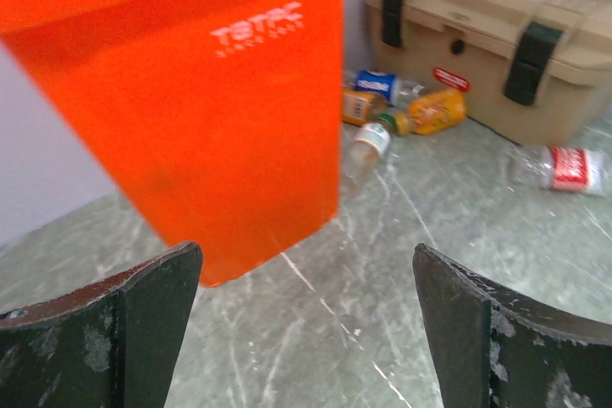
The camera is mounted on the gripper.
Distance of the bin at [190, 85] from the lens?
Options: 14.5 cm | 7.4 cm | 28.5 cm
28.5 cm

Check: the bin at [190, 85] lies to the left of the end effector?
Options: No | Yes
Yes

